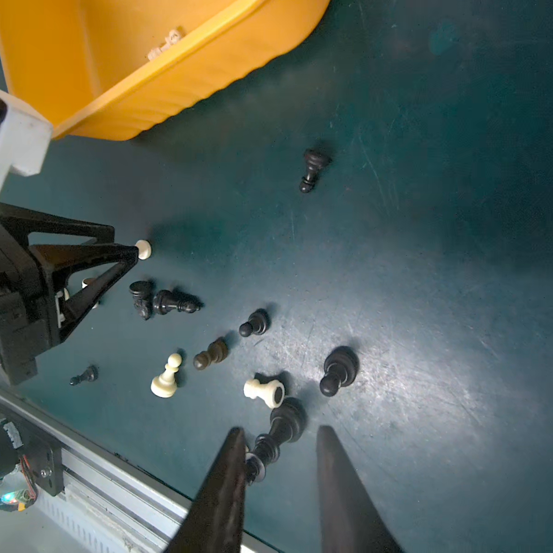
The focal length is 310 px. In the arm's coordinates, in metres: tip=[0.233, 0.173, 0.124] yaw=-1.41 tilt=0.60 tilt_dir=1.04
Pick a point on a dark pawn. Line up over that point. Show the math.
Dark pawn: at (340, 363)
Where the gripper would land: (359, 340)
Offset right in the picture ~ -0.009 m
Offset up in the picture ~ -0.013 m
Picture right, in the arm's axes = (cos(yaw), sin(yaw)) = (cos(-1.41), sin(-1.41)) = (0.160, -0.987)
Picture up, in the arm's axes = (-sin(yaw), cos(yaw)) = (0.987, 0.160)
Move = offset right * picture right + offset up * picture up = -0.009 * (0.160, -0.987) + (-0.013) * (0.987, 0.160) = (-0.014, 0.007) m
New position = tip + move = (0.233, 0.173) + (-0.014, 0.007) = (0.219, 0.180) m
Length of the move = sqrt((-0.014)**2 + 0.007**2) = 0.016 m
Lined up already (within 0.02 m)? 0.016 < 0.02, so yes
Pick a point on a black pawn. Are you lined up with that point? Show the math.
Black pawn: at (217, 350)
Where the gripper would land: (359, 340)
Offset right in the picture ~ -0.107 m
Offset up in the picture ~ -0.021 m
Picture right, in the arm's axes = (cos(yaw), sin(yaw)) = (cos(-1.41), sin(-1.41)) = (0.160, -0.987)
Picture up, in the arm's axes = (-sin(yaw), cos(yaw)) = (0.987, 0.160)
Move = offset right * picture right + offset up * picture up = -0.107 * (0.160, -0.987) + (-0.021) * (0.987, 0.160) = (-0.038, 0.102) m
New position = tip + move = (0.233, 0.173) + (-0.038, 0.102) = (0.195, 0.275) m
Length of the move = sqrt((-0.038)**2 + 0.102**2) = 0.109 m
Lined up (within 0.02 m)? 0.109 >= 0.02, so no
